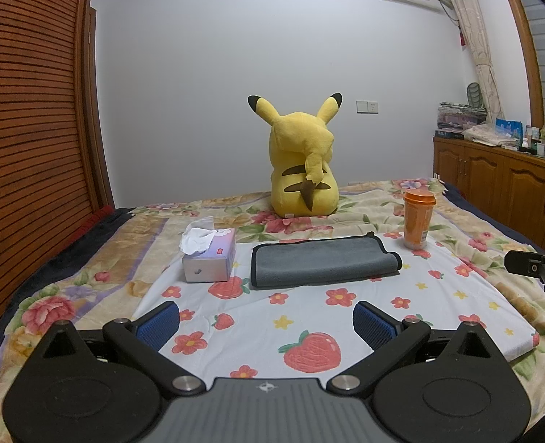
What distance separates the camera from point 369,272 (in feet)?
1.635

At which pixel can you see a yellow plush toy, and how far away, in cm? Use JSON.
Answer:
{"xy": [304, 172], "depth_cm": 87.9}

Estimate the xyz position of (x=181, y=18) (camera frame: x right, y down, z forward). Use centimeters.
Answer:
(-64.6, -150.1, 146.9)

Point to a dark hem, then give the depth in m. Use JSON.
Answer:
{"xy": [253, 267], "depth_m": 0.531}

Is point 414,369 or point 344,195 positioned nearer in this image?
point 414,369

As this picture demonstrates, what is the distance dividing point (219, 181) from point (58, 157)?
4.224ft

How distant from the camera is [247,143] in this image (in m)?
1.825

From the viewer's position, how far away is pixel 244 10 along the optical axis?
1492 millimetres

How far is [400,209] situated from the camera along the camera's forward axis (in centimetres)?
92.2

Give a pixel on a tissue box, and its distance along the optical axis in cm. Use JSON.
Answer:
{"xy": [209, 257], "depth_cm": 51.0}

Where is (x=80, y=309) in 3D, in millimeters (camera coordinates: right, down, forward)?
(-376, 163, 407)

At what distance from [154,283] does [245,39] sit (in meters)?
1.766

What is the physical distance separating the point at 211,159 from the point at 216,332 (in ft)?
5.332

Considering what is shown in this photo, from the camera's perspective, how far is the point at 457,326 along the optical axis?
1.082ft

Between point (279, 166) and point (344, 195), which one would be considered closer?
point (279, 166)

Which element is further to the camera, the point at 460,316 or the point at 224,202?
the point at 224,202

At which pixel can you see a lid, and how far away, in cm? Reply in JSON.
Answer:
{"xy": [419, 197], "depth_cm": 55.7}

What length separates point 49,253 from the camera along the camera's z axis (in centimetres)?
58.3

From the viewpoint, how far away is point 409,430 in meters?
0.037

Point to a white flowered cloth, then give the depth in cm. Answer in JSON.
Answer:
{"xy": [302, 317], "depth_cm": 40.7}

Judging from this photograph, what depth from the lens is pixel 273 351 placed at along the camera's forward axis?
1.108 ft

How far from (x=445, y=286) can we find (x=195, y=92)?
6.010ft
